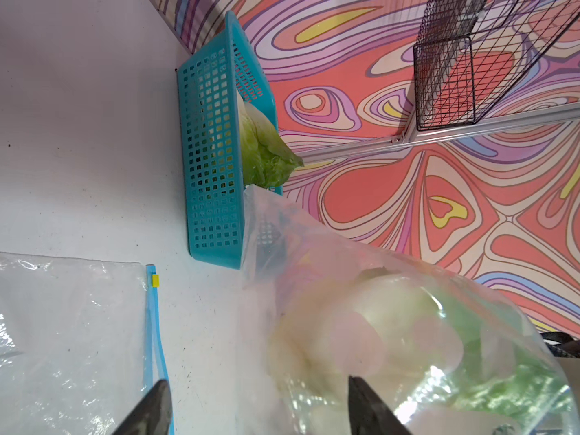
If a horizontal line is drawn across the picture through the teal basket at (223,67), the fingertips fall below it.
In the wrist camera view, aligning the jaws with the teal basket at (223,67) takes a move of 4.8 cm left and 11.7 cm up.
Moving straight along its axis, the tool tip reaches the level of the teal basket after 37.0 cm.
